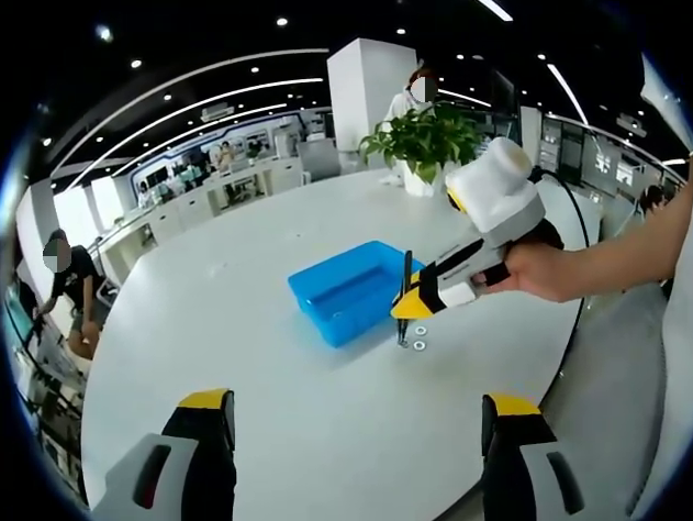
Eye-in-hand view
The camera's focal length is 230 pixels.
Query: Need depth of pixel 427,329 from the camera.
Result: about 28.8 cm
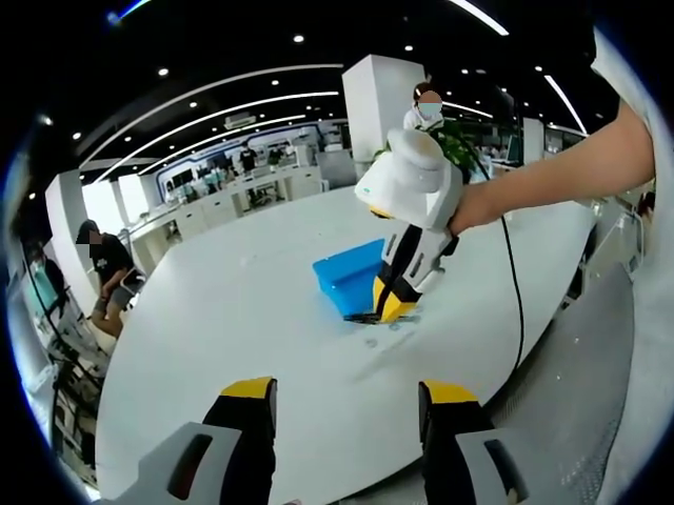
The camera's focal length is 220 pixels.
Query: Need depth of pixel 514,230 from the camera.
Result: about 55.3 cm
